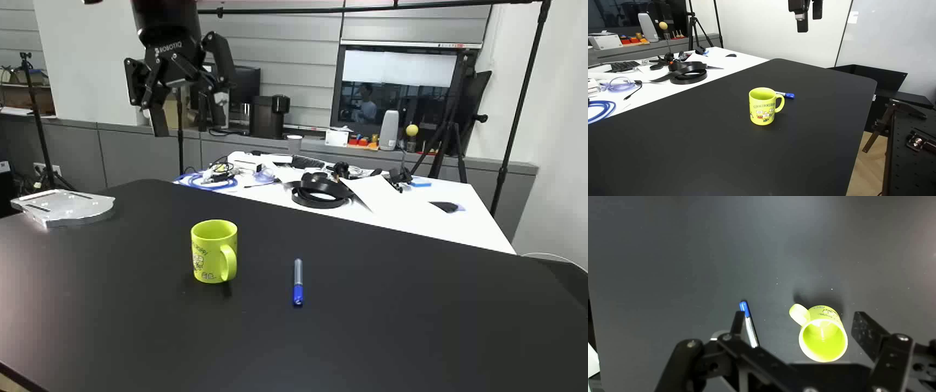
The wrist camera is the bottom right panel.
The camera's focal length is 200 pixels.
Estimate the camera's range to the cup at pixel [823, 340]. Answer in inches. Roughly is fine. 17 inches
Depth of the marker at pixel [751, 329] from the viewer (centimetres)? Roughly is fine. 50 centimetres
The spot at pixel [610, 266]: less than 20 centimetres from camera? no
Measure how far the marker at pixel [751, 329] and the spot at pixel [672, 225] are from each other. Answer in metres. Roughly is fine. 0.32 metres
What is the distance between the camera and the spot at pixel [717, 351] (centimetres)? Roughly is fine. 11 centimetres
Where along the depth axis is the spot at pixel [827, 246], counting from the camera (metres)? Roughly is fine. 0.42 metres
